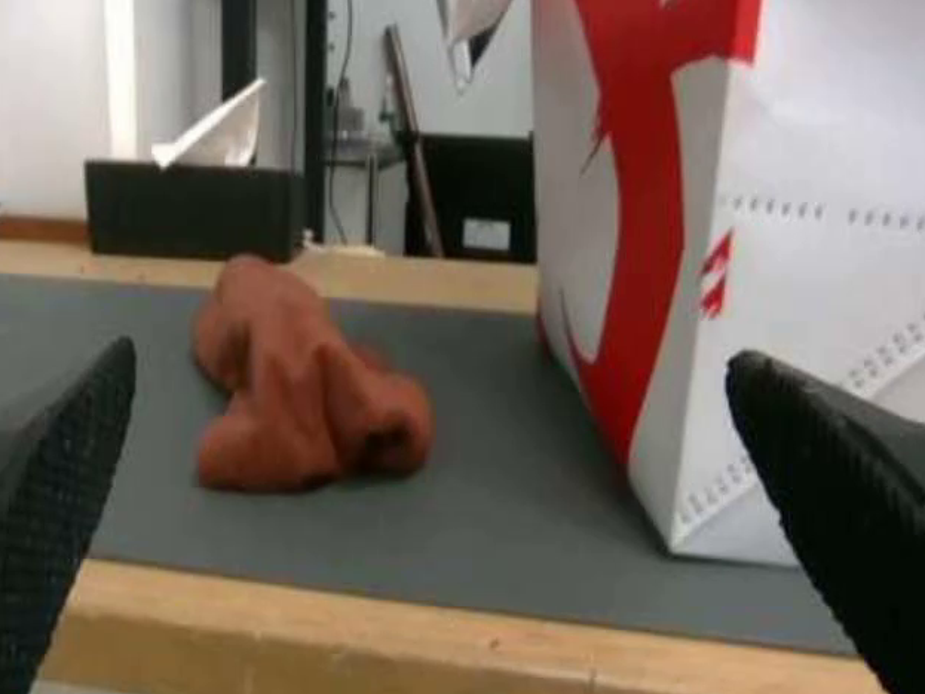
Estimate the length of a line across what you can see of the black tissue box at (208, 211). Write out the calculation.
Actual size: about 24.1 cm
Edge pixels: (87, 206), (302, 216)
Size in pixels = sqrt((302 - 87)^2 + (216 - 206)^2) = 215 px
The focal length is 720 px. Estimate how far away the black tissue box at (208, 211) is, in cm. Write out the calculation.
Depth = focal length * actual size / size in pixels = 720 * 24.1 / 215 = 80.7 cm
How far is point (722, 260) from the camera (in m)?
0.254
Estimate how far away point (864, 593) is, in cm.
9.6
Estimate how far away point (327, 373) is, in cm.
31.8
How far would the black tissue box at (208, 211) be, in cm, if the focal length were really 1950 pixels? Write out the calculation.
Depth = focal length * actual size / size in pixels = 1950 * 24.1 / 215 = 218.6 cm
